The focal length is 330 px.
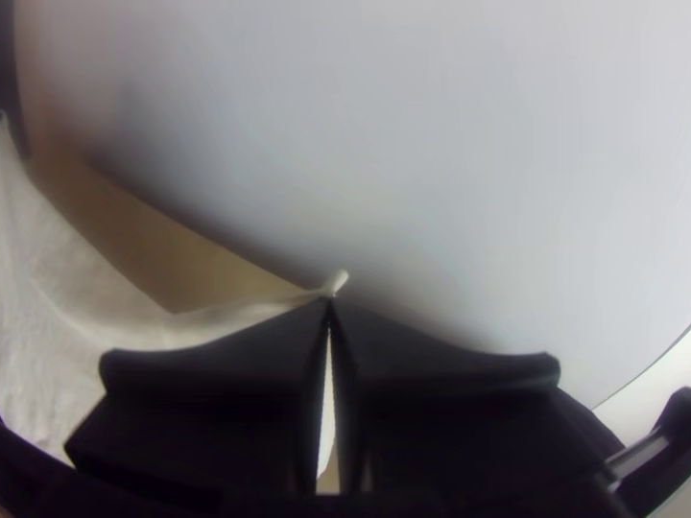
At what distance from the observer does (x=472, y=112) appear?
34.8cm

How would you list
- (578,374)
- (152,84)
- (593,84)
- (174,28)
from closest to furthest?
(593,84)
(174,28)
(152,84)
(578,374)

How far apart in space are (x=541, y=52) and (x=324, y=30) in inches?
10.54

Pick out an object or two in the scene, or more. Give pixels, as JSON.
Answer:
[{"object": "t-shirt", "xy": [61, 317]}]

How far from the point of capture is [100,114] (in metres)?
0.580

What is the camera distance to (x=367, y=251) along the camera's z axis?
1.781 ft

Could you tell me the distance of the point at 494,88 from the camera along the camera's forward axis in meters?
0.319

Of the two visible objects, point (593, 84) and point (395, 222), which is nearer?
point (593, 84)

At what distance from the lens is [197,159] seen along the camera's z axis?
553 millimetres

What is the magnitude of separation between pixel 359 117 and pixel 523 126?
8.39 inches

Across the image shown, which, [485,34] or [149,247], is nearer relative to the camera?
[485,34]

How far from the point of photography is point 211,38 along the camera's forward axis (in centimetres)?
38.7

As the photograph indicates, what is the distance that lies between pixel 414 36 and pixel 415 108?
0.092m

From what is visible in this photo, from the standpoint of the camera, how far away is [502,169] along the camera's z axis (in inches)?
14.89

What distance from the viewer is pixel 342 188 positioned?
485 mm

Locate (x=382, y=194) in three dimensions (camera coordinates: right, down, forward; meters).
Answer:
(0.054, -0.093, 0.467)

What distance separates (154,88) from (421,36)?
490mm

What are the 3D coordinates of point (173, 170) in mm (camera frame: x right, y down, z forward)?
(-356, -176, 596)
